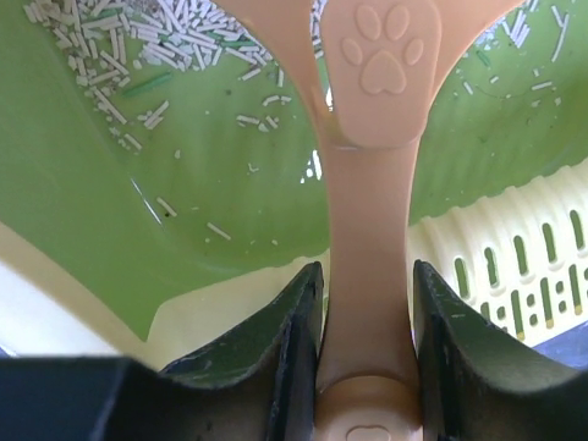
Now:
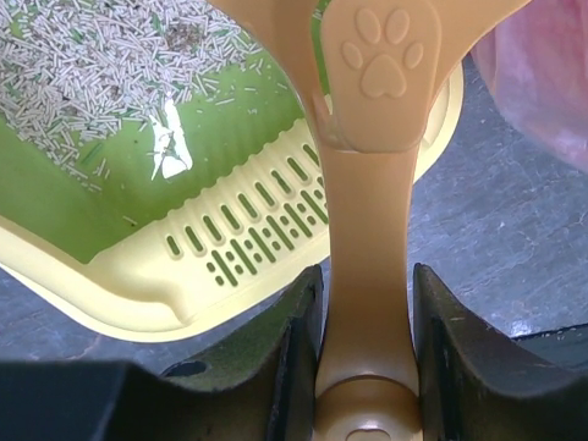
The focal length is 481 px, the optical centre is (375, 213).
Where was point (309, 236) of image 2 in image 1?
hidden
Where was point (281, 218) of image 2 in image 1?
hidden
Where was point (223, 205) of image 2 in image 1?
hidden
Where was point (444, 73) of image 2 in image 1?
moved
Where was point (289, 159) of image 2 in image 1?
[516, 238]
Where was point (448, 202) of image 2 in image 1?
hidden
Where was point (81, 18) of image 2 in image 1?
out of view
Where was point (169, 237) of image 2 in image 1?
hidden
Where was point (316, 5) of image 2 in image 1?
moved
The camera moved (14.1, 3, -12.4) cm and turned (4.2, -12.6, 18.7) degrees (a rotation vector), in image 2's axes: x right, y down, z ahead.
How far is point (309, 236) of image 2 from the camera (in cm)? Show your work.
Match in image 1: hidden, so can't triangulate
Estimated depth ≈ 29.0 cm
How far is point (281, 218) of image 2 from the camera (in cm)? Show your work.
Match in image 1: hidden, so can't triangulate
Estimated depth ≈ 28.5 cm
